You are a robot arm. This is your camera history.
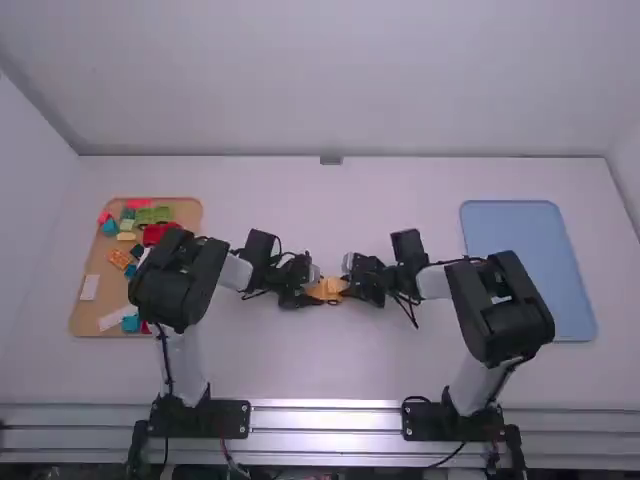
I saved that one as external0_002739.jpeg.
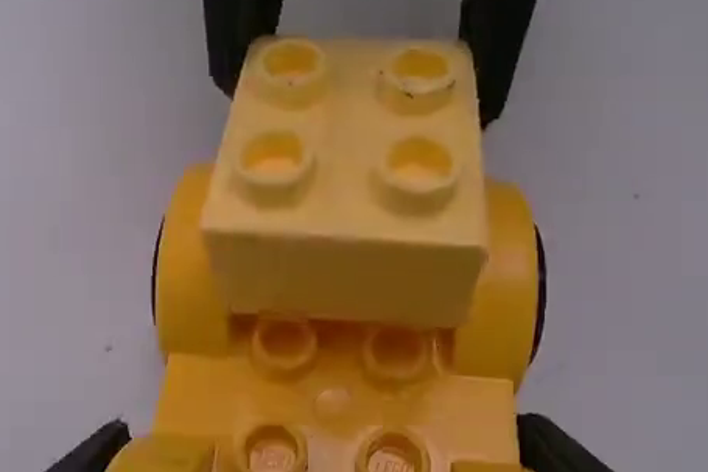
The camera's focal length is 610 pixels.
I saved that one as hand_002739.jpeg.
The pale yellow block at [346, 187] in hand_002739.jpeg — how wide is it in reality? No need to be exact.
0.03 m
